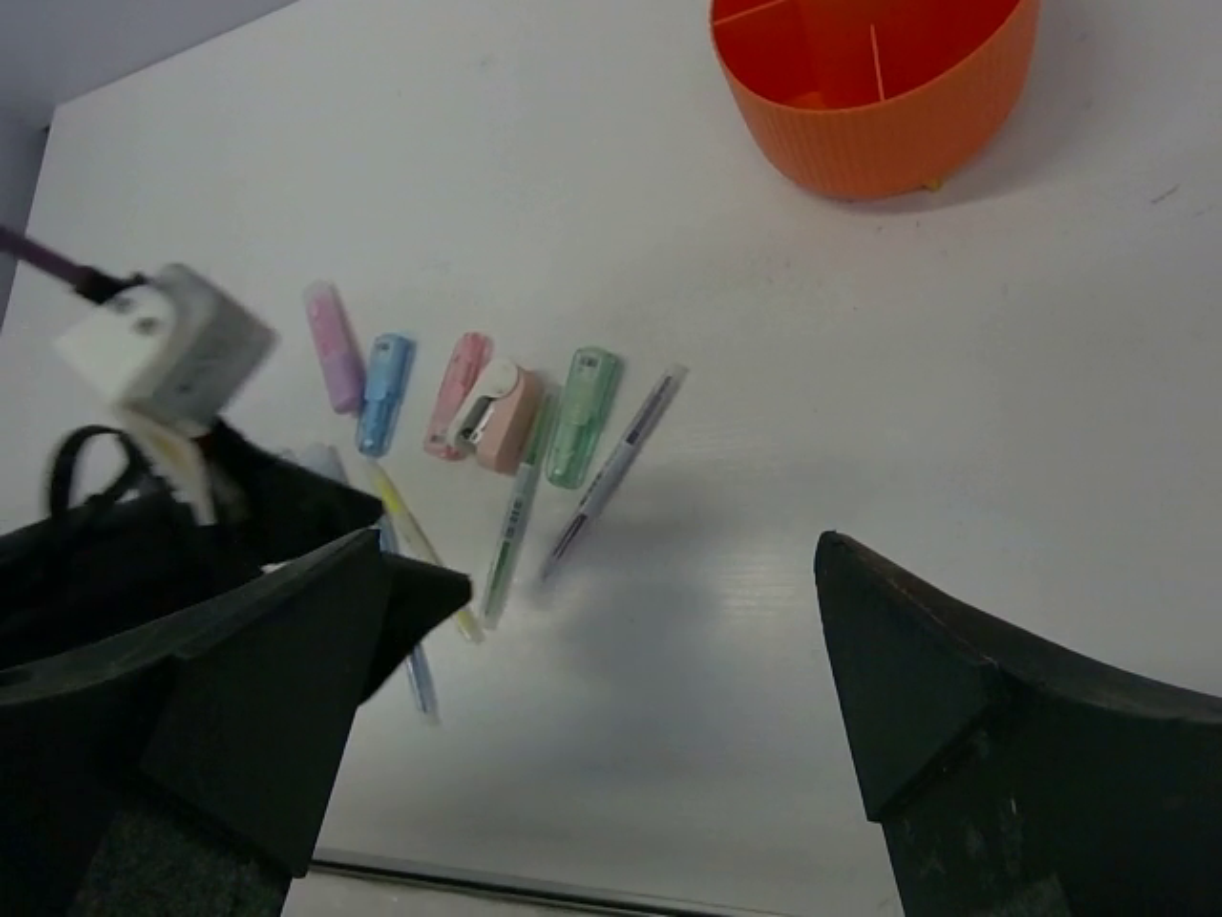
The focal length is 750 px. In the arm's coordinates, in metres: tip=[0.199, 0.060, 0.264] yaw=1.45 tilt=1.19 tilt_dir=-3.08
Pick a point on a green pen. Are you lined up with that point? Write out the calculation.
Green pen: pixel (527, 472)
Where the gripper would land if it went straight down: (831, 618)
Gap right in the picture ≈ -0.171 m
Gap up in the picture ≈ 0.089 m
Picture right, in the arm's axes = (cos(yaw), sin(yaw)) = (cos(1.45), sin(1.45)) = (0.121, 0.993)
Picture up, in the arm's axes = (-sin(yaw), cos(yaw)) = (-0.993, 0.121)
Move = gap right · picture right + gap up · picture up = -0.171 · (0.121, 0.993) + 0.089 · (-0.993, 0.121) = (-0.109, -0.159) m
Target = tip + move = (0.199, 0.060) + (-0.109, -0.159) = (0.090, -0.099) m
Distance to move = √((-0.109)² + (-0.159)²) = 0.193 m
Lined up (within 0.02 m)? 0.193 ≥ 0.02, so no
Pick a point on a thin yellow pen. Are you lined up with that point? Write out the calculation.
Thin yellow pen: pixel (409, 520)
Where the gripper would land if it went straight down: (831, 618)
Gap right in the picture ≈ -0.263 m
Gap up in the picture ≈ 0.068 m
Picture right, in the arm's axes = (cos(yaw), sin(yaw)) = (cos(1.45), sin(1.45)) = (0.121, 0.993)
Picture up, in the arm's axes = (-sin(yaw), cos(yaw)) = (-0.993, 0.121)
Move = gap right · picture right + gap up · picture up = -0.263 · (0.121, 0.993) + 0.068 · (-0.993, 0.121) = (-0.099, -0.253) m
Target = tip + move = (0.199, 0.060) + (-0.099, -0.253) = (0.100, -0.193) m
Distance to move = √((-0.099)² + (-0.253)²) = 0.272 m
Lined up (within 0.02 m)? 0.272 ≥ 0.02, so no
